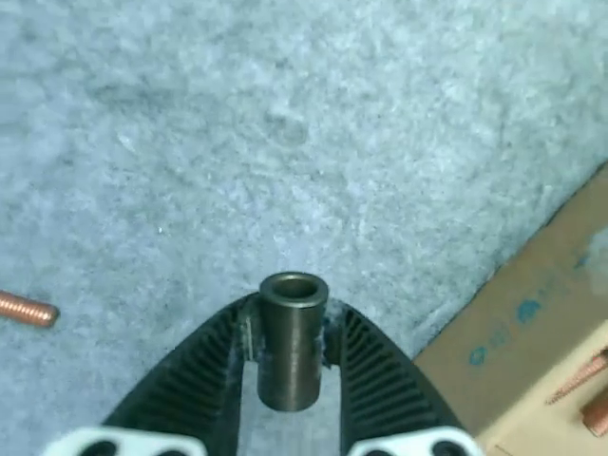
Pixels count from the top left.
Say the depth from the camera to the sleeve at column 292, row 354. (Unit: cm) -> Maybe 11 cm.
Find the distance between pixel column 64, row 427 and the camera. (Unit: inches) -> Roughly 7 in from the viewpoint.
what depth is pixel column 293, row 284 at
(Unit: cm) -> Approximately 12 cm.
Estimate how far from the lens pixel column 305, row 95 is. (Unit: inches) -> Estimated at 6 in.
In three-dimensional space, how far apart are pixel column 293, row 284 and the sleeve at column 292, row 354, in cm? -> It comes to 2 cm.
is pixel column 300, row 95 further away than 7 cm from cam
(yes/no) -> Yes
